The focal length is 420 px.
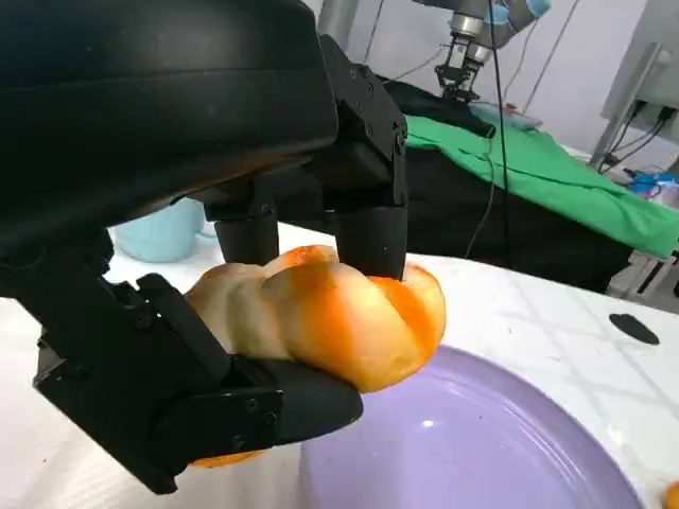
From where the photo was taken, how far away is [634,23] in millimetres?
1677

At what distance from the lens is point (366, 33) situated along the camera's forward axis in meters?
1.888

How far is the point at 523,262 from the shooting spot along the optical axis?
2.475ft

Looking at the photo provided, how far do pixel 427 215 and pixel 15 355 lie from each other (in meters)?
0.599

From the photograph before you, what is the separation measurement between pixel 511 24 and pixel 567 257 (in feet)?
2.417

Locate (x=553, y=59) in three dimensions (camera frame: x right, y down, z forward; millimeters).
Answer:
(904, -857, 1797)

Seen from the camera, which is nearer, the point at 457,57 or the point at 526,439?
the point at 526,439

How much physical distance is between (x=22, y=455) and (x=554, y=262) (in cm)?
77.0

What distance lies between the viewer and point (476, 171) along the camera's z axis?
2.261 ft

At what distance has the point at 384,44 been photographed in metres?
1.897

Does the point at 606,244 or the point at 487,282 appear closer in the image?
the point at 487,282

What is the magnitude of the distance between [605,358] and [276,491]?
14.62 inches

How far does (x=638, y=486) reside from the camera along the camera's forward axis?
0.283 meters

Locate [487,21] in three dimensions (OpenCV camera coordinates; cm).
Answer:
(35.2, -58.3, 102.4)

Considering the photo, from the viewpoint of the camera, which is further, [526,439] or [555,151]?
[555,151]

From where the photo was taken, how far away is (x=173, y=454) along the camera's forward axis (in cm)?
7.9

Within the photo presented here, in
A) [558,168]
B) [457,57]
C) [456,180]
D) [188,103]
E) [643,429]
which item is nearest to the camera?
[188,103]

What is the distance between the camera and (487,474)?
25.3 centimetres

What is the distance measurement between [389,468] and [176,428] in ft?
0.630

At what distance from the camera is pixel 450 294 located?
461mm

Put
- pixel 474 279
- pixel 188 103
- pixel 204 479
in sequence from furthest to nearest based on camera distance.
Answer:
1. pixel 474 279
2. pixel 204 479
3. pixel 188 103

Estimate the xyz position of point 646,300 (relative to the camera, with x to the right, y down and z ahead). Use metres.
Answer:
(0.562, 0.083, 0.770)

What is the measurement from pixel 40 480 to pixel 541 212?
0.726 metres
